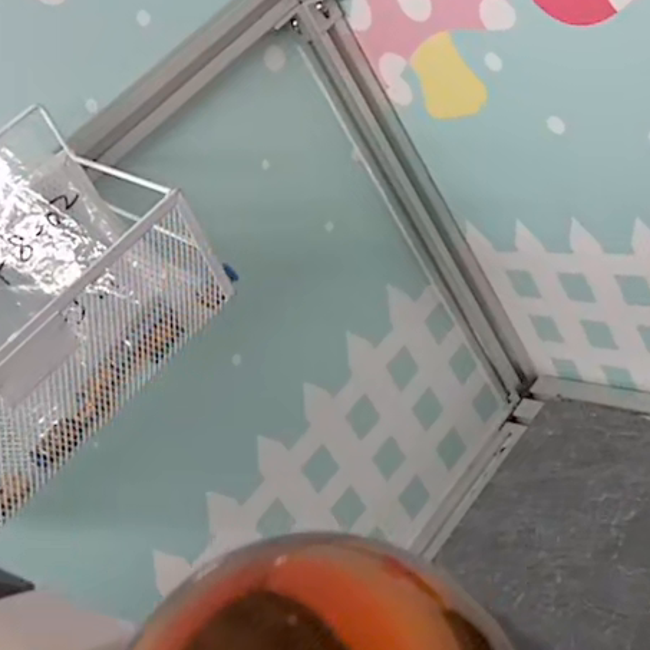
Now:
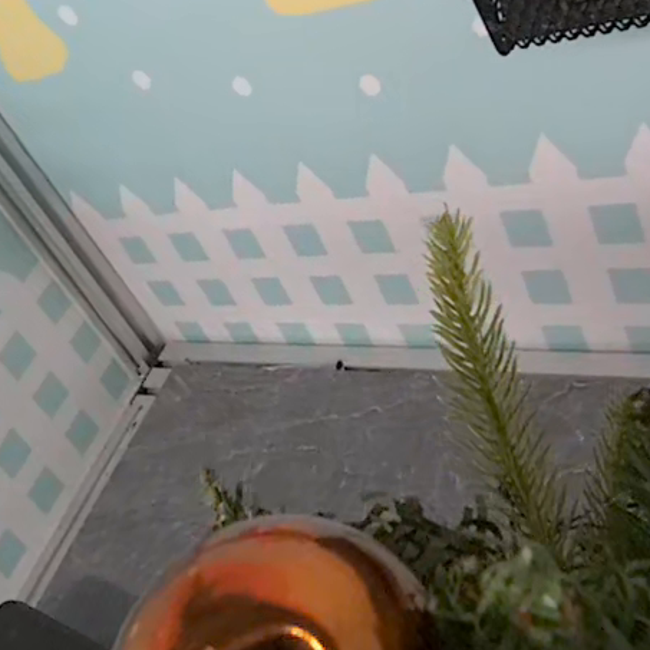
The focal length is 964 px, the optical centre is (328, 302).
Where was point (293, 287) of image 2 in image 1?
out of view
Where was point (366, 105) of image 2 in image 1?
out of view
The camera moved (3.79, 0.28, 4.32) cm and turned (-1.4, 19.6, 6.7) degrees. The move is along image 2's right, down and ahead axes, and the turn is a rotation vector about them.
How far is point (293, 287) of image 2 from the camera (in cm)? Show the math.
In image 1: out of view, so can't triangulate
Depth ≈ 79.6 cm
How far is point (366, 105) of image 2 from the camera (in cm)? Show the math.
In image 1: out of view, so can't triangulate
Depth ≈ 63.0 cm
